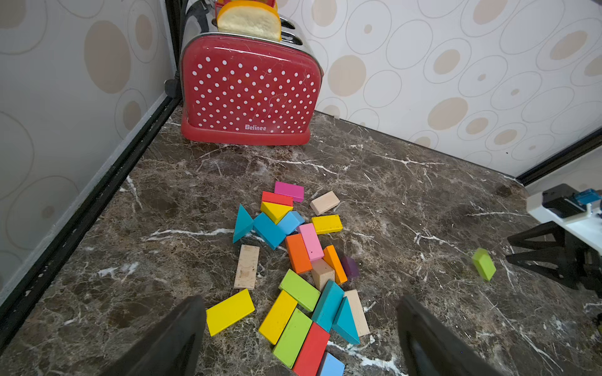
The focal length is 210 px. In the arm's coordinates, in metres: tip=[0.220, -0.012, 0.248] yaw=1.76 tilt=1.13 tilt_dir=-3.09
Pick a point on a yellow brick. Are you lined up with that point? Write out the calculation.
Yellow brick: at (230, 311)
Where the gripper would land if lowered straight down: (248, 338)
Gap right in the image ≈ -0.029 m
Gap up in the image ≈ 0.027 m
Image right, in the arm's axes = (cos(yaw), sin(yaw)) = (cos(1.76), sin(1.76)) = (-0.188, 0.982)
Image up, in the arm's axes = (-sin(yaw), cos(yaw)) = (-0.982, -0.188)
Move = gap right × image right + gap up × image up = -0.029 × (-0.188, 0.982) + 0.027 × (-0.982, -0.188) = (-0.021, -0.034) m
New position = tip + move = (0.220, -0.012) + (-0.021, -0.034) = (0.199, -0.046) m
Length of the move = √((-0.021)² + (-0.034)²) = 0.040 m
Lined up (within 0.02 m)? 0.040 ≥ 0.02, so no
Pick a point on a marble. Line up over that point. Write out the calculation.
Marble: at (271, 262)
Where the gripper would land if lowered straight down: (248, 338)
Gap right in the image ≈ 0.024 m
Gap up in the image ≈ 0.099 m
Image right, in the arm's axes = (cos(yaw), sin(yaw)) = (cos(1.76), sin(1.76)) = (-0.188, 0.982)
Image up, in the arm's axes = (-sin(yaw), cos(yaw)) = (-0.982, -0.188)
Move = gap right × image right + gap up × image up = 0.024 × (-0.188, 0.982) + 0.099 × (-0.982, -0.188) = (-0.102, 0.005) m
New position = tip + move = (0.220, -0.012) + (-0.102, 0.005) = (0.118, -0.007) m
Length of the move = √((-0.102)² + 0.005²) = 0.102 m
Lined up to begin with (within 0.02 m)? 0.102 ≥ 0.02, so no
